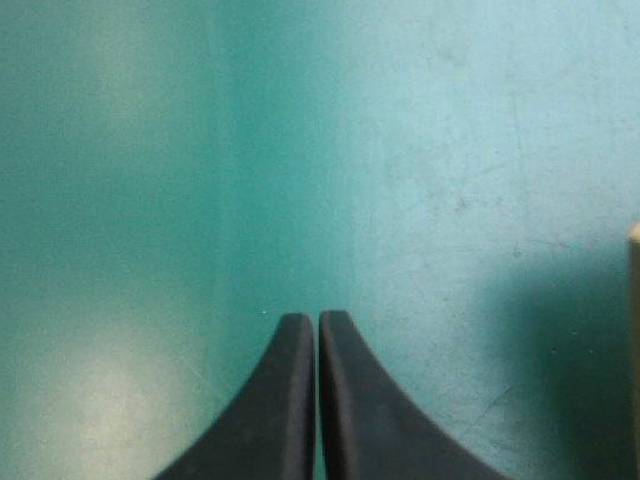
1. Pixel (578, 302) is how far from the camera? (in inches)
11.1 inches
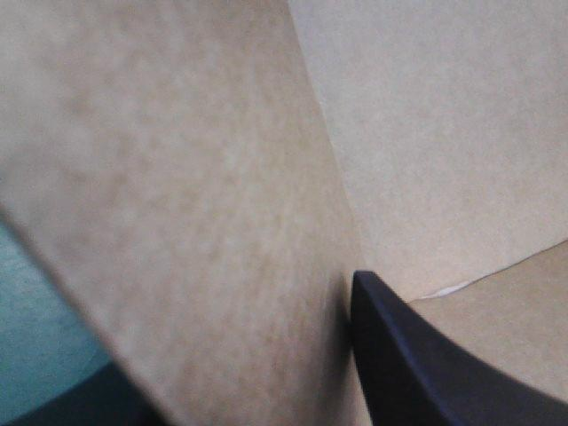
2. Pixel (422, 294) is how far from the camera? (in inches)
8.1 inches
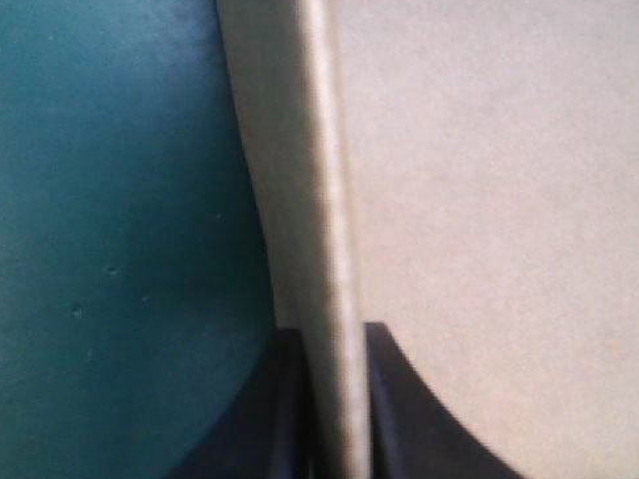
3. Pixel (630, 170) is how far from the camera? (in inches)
7.2 inches
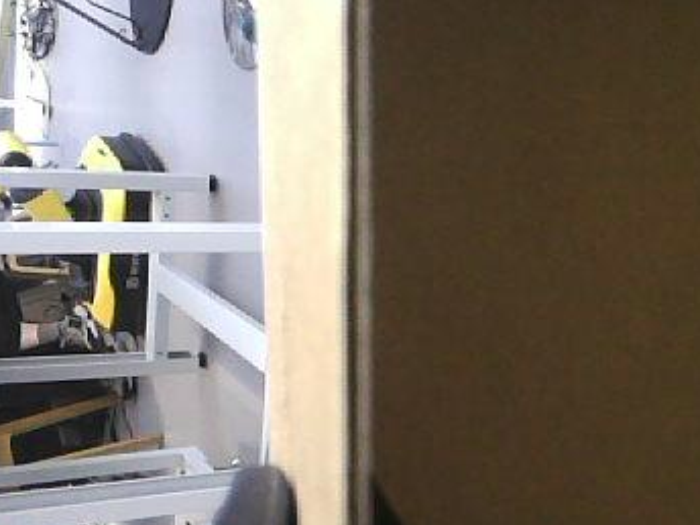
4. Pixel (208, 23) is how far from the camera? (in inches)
120.6 inches
